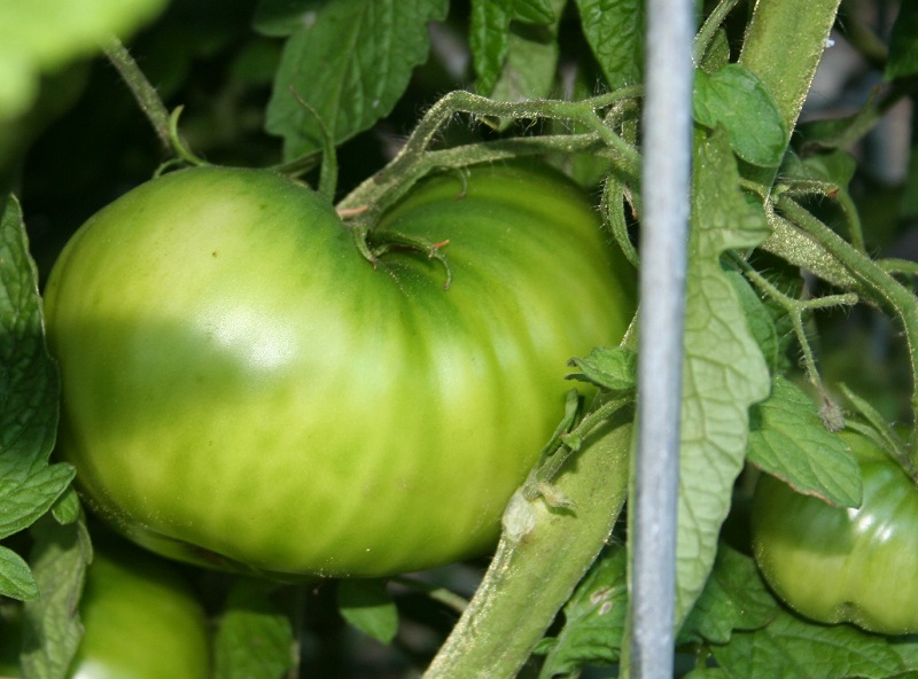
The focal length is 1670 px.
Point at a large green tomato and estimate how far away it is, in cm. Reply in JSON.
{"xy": [321, 364], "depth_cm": 28.1}
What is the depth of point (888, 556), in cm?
30.1
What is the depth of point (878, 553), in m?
0.30
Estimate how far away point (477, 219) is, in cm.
32.0
